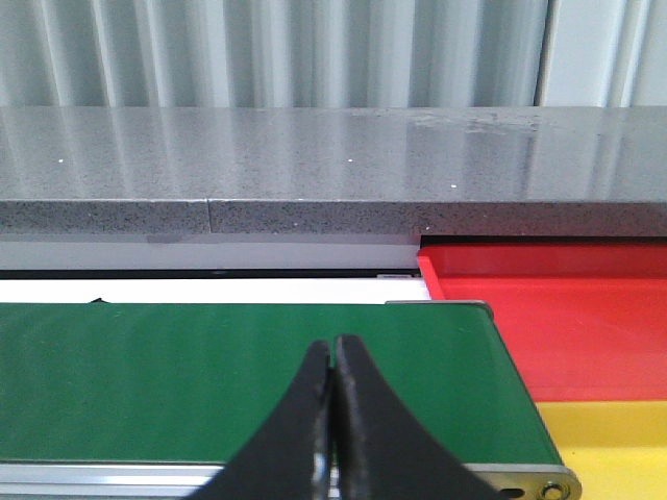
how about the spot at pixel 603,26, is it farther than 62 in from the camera No
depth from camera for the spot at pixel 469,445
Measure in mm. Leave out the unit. 254
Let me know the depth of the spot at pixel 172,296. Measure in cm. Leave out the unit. 52.7
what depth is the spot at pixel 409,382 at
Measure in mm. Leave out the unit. 297
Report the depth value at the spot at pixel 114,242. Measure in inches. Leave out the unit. 22.1
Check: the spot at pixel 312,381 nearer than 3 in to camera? No
